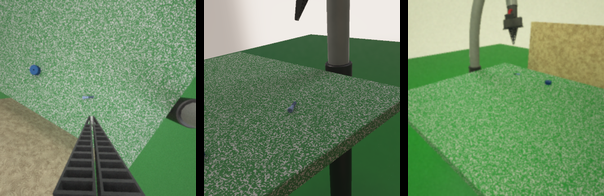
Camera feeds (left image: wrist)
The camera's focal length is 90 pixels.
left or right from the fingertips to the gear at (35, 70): Left.
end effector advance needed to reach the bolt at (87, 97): 18 centimeters.
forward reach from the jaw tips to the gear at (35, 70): 23 centimeters.
